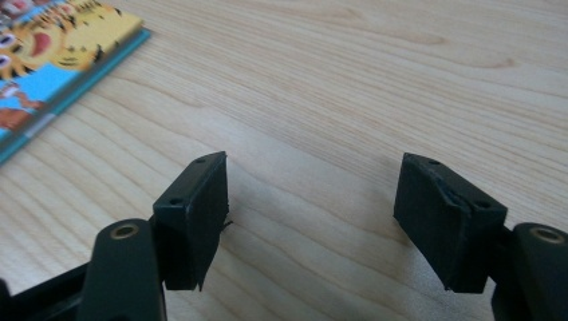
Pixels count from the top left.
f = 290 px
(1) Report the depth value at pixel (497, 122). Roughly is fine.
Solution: 12 cm
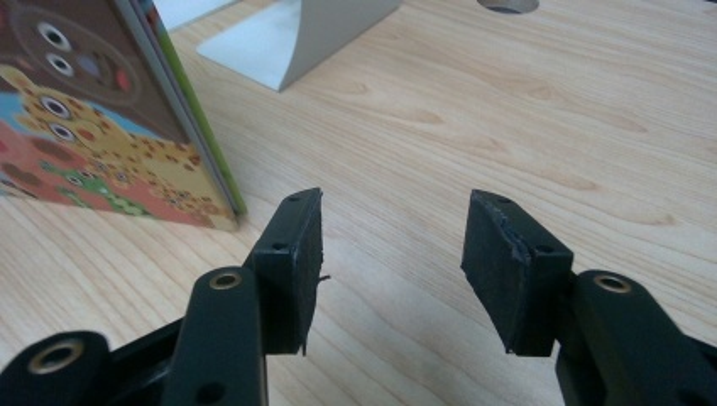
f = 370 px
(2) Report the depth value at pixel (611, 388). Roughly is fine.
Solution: 5 cm
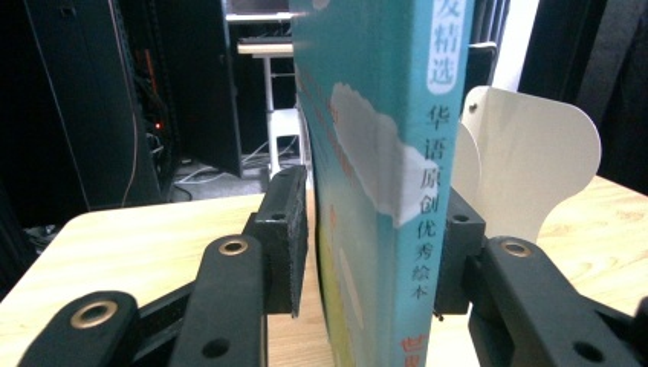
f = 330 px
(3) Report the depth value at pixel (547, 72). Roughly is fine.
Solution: 128 cm
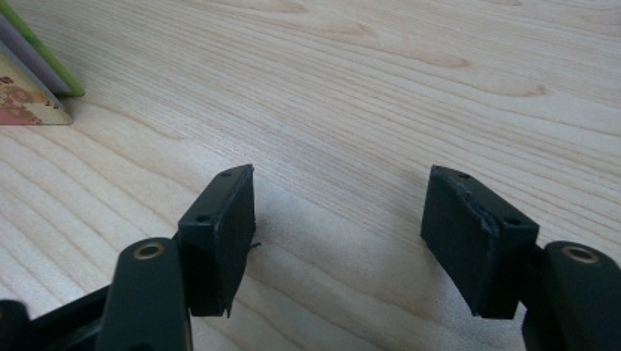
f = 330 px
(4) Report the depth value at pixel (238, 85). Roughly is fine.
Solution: 14 cm
